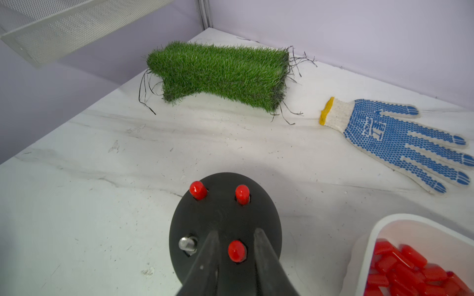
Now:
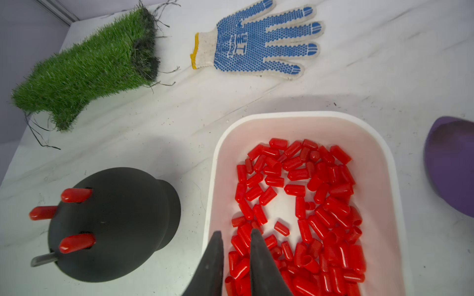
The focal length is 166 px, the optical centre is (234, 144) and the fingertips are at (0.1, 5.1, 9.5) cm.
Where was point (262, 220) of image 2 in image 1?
out of view
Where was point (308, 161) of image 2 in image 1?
out of view
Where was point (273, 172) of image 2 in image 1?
[406, 287]
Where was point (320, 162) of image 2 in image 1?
out of view
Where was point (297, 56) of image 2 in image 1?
[443, 175]
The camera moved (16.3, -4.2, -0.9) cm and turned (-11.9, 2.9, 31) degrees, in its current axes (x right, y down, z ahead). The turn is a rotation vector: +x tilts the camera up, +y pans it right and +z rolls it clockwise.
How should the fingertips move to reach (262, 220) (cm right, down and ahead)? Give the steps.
Same point in image 1: out of view, so can't triangulate
Estimated depth ≈ 20.4 cm
Right of the camera ≈ 3.5 cm
Down from the camera ≈ 8.7 cm
From the fingertips = (right, down, depth) - fingertips = (3.5, 8.7, 20.4) - (0.1, 5.1, 9.5) = (3.4, 3.6, 10.9) cm
Between the fingers? no
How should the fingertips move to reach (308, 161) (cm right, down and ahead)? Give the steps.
Same point in image 1: out of view, so can't triangulate
Estimated depth ≈ 20.6 cm
Right of the camera = (x - centre x) * depth / focal length = (308 - 234) * 20.6 / 166 = 9.2 cm
Down from the camera = (y - centre y) * depth / focal length = (161 - 144) * 20.6 / 166 = 2.1 cm
From the fingertips = (right, down, depth) - fingertips = (9.2, 2.1, 20.6) - (0.1, 5.1, 9.5) = (9.1, -3.0, 11.1) cm
Between the fingers? no
